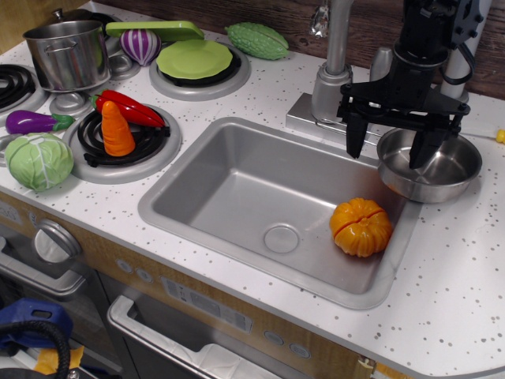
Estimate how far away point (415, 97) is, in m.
0.377
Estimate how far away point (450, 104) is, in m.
0.389
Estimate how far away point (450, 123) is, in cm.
39.9
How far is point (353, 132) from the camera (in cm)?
41.3
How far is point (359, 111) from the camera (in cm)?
40.1
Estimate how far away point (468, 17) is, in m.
0.328
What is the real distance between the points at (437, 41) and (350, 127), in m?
0.101
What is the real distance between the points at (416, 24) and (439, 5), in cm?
2.0
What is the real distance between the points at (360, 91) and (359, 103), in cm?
1.1
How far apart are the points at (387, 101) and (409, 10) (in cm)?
7.4
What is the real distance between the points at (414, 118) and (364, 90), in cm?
4.9
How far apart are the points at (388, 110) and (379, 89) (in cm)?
2.2
